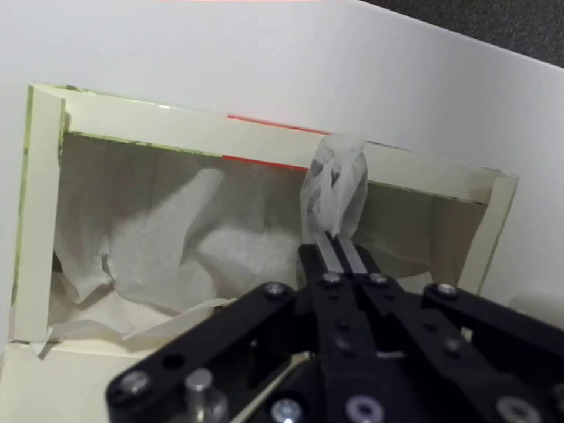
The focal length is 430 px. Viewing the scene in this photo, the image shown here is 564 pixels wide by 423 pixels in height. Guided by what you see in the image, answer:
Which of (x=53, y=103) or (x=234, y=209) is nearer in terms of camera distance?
(x=53, y=103)

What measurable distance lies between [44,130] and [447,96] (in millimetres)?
301

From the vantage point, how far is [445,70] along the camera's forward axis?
1.167ft

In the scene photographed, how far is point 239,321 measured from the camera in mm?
109

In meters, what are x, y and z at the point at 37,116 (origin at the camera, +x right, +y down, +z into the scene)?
(-0.113, -0.044, 0.194)

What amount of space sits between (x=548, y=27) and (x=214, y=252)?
1.592m

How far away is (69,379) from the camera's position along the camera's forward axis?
22.5 centimetres

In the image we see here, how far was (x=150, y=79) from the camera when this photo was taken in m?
0.318

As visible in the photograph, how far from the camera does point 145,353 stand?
0.233m

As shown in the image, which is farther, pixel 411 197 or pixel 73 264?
pixel 411 197

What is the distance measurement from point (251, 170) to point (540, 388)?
0.164m

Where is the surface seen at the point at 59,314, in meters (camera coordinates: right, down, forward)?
(-0.122, 0.056, 0.231)

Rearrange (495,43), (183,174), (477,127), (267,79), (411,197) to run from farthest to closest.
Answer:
1. (495,43)
2. (477,127)
3. (267,79)
4. (411,197)
5. (183,174)

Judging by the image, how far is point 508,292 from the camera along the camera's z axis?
0.411 metres

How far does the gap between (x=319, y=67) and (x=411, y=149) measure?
0.102 meters

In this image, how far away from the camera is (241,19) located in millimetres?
321

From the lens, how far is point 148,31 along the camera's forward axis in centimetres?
31.1

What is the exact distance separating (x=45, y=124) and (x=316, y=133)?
12.8cm

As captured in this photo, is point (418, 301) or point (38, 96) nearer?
point (418, 301)

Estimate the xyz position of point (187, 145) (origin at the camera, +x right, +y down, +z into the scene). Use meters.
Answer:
(-0.045, -0.032, 0.204)

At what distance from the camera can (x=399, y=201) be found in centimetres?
28.5

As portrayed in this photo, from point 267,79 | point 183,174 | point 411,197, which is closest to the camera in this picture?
point 183,174

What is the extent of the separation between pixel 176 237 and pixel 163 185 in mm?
30
